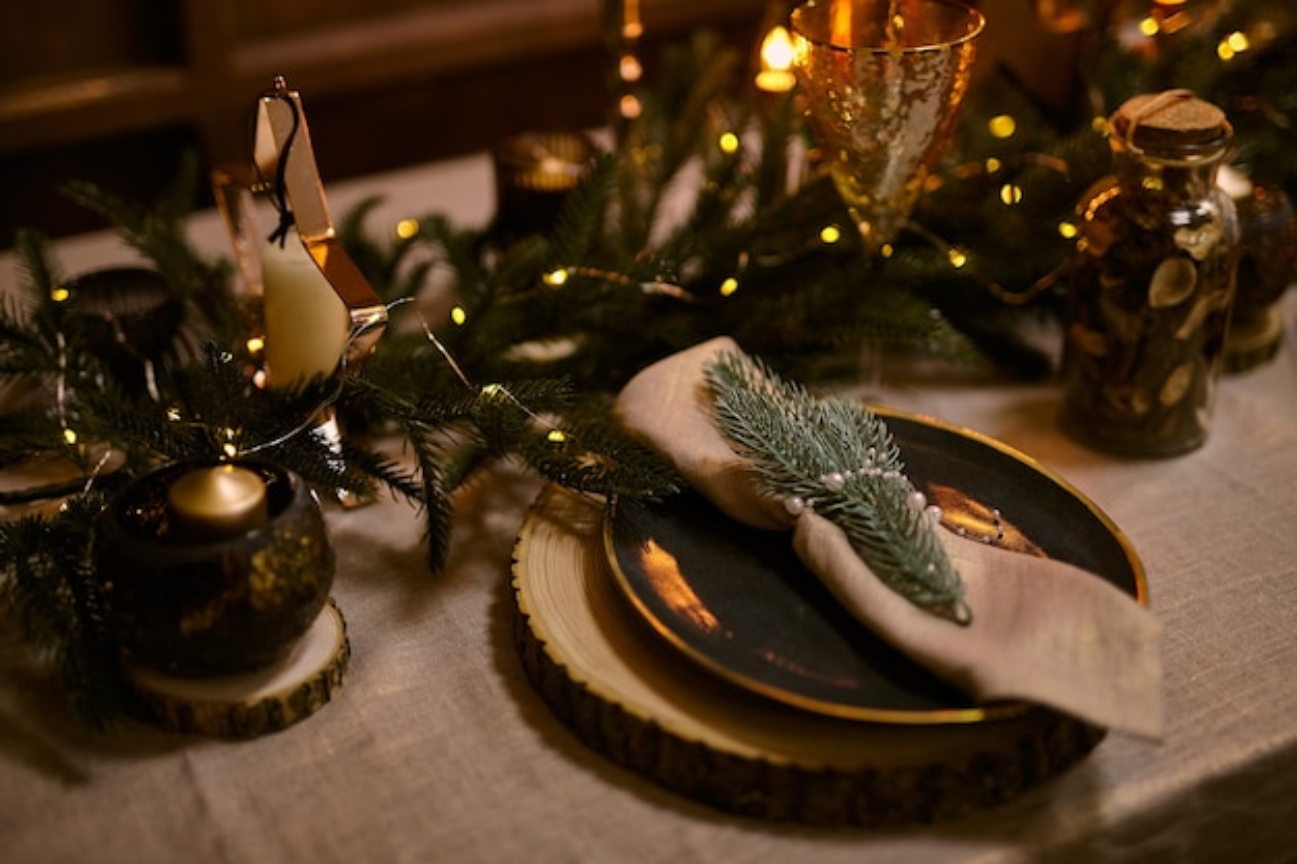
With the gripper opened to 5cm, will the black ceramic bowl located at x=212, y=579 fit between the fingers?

No.

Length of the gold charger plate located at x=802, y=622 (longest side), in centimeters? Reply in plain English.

23.3cm.

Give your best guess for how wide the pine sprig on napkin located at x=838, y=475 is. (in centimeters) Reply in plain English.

Probably around 6.3cm.

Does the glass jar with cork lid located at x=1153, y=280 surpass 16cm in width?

No.

